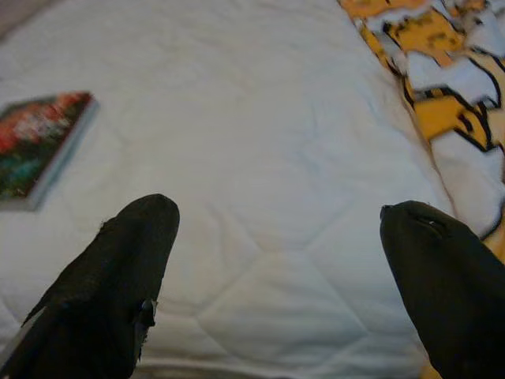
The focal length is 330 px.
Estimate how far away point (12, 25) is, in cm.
78.8
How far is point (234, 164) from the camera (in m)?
0.358
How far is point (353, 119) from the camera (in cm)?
39.1
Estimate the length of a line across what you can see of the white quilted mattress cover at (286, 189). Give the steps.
Real span: about 40.7 cm
Opposite edges: (51, 189), (441, 189)
Span in the image = 441 - 51 = 390 px
